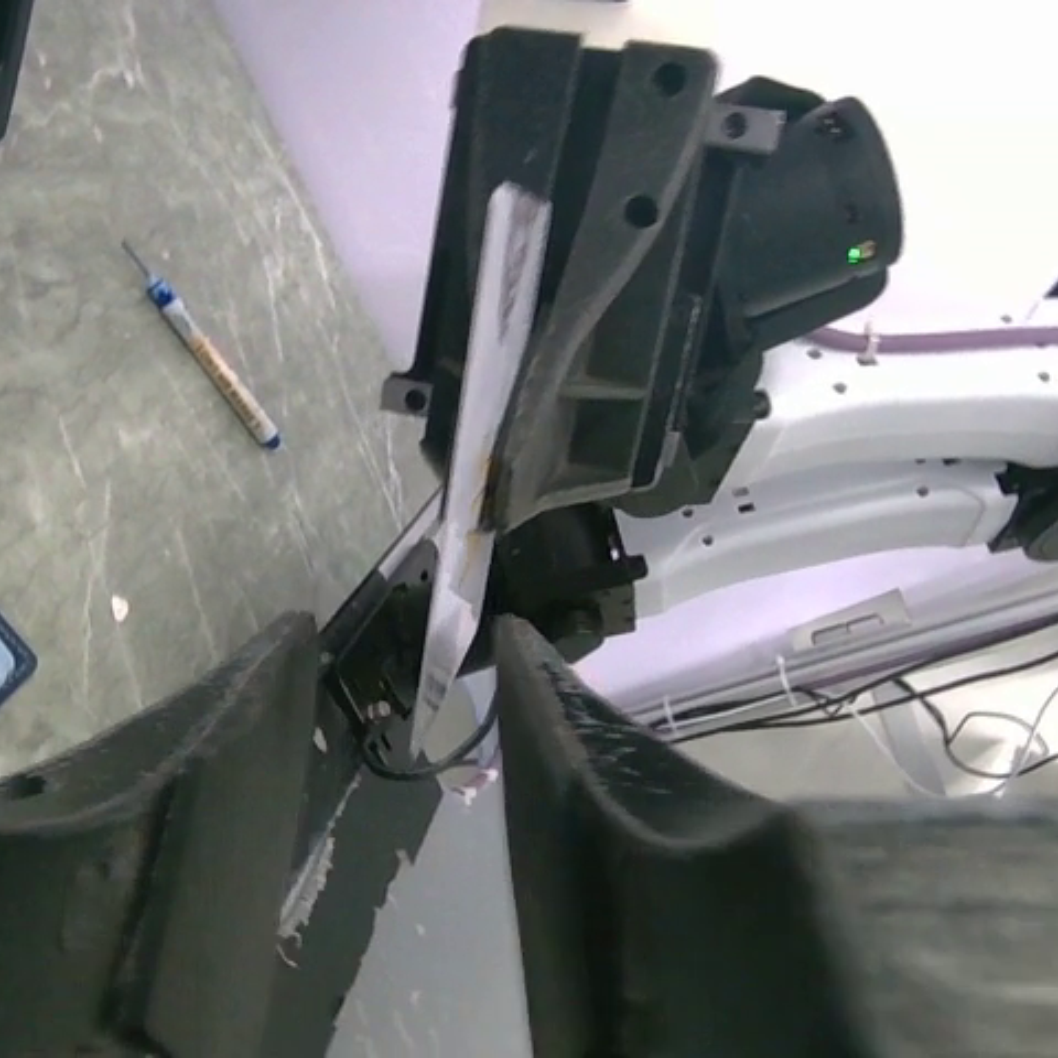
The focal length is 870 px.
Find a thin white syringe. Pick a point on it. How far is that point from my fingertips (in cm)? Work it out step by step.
Where the fingertips would meet: at (445, 643), depth ≈ 14.9 cm
Thin white syringe: at (206, 347), depth ≈ 44.2 cm
Forward = object depth - fingertip depth = 44.2 - 14.9 = 29.3 cm
Right of the fingertips ≈ -12.0 cm
Down from the fingertips ≈ -11.5 cm
Straight-line distance = sqrt(forward^2 + right^2 + down^2) = sqrt(29.3^2 + (-12.0)^2 + (-11.5)^2) = 33.7 cm
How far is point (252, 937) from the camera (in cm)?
9.9
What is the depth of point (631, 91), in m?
0.184
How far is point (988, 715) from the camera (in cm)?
76.4
